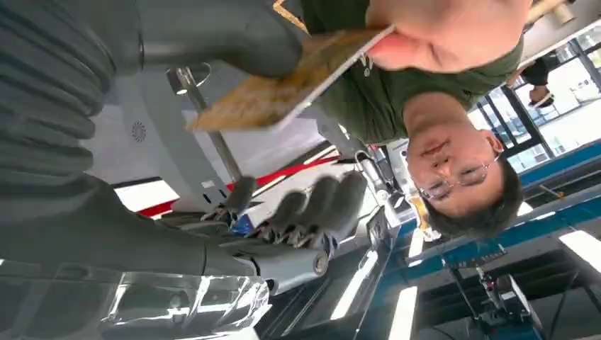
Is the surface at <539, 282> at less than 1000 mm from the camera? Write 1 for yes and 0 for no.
0
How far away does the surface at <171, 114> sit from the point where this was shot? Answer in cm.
I'd estimate 143 cm.
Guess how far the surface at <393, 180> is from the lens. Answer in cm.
Around 205 cm.
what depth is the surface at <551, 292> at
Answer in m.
2.74 m, roughly.
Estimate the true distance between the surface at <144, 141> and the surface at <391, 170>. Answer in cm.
approx 145 cm
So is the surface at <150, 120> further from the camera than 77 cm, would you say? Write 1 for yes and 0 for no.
1
